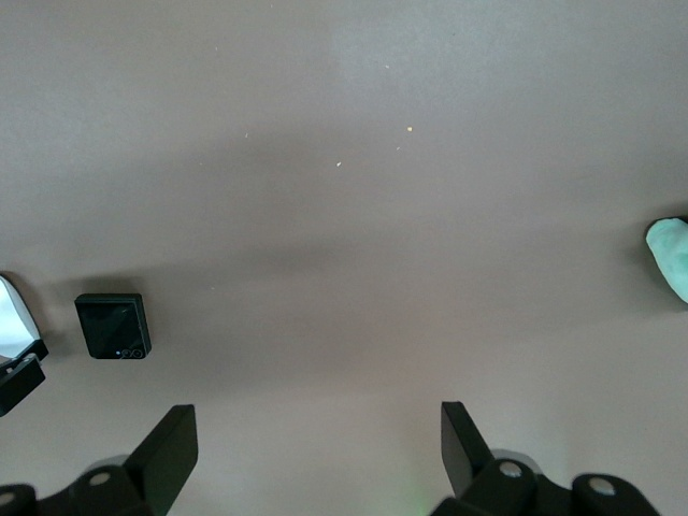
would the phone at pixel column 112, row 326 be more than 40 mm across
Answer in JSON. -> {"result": true}
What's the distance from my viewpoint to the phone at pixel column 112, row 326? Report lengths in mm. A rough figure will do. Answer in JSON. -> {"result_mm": 487}
